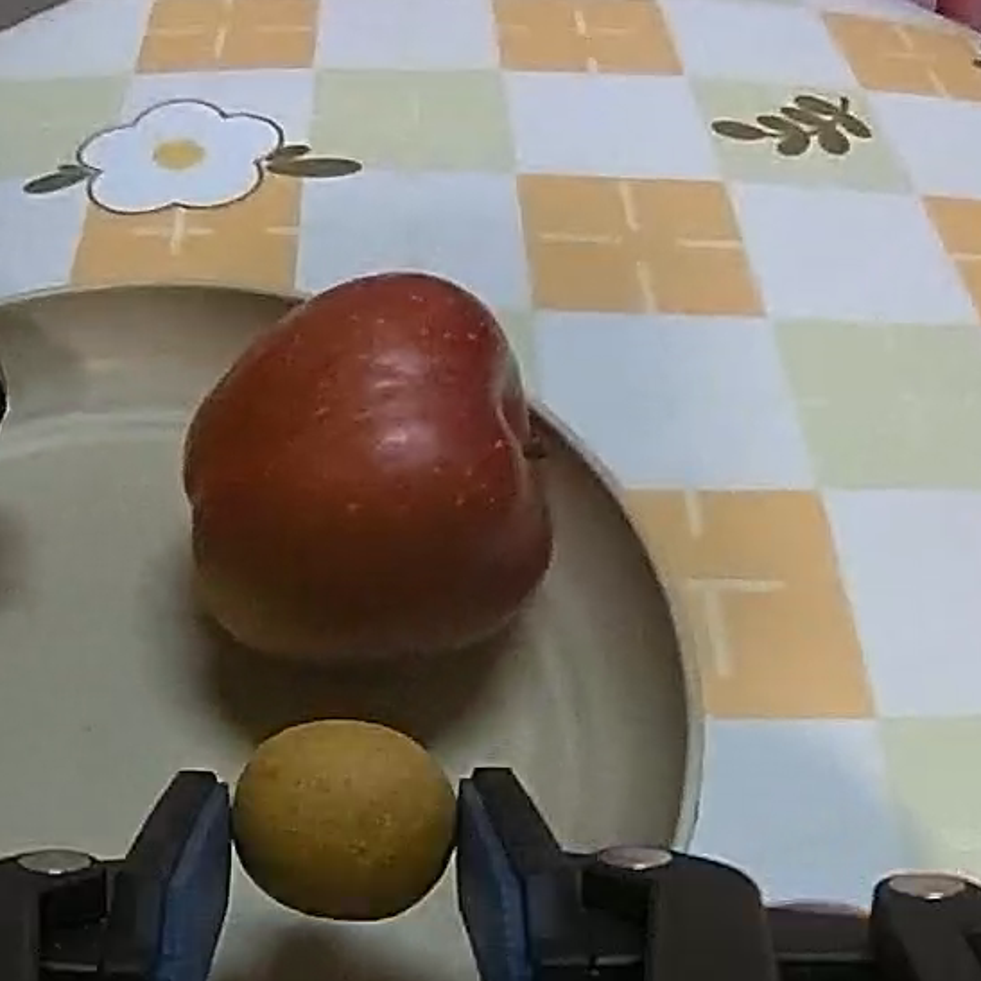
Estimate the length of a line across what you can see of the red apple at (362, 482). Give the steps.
Actual size ≈ 5.8 cm
Edges: (335, 287), (388, 658)
Size in the image = √((388 - 335)² + (658 - 287)²) = 375 px
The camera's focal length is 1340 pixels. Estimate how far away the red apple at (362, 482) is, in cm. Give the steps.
Distance = focal length · actual size / size in the image = 1340 · 5.8 / 375 = 20.7 cm
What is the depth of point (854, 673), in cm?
22.6
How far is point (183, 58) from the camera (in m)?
0.39
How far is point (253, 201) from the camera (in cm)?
33.4
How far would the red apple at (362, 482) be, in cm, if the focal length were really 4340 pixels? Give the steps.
Distance = focal length · actual size / size in the image = 4340 · 5.8 / 375 = 67.1 cm
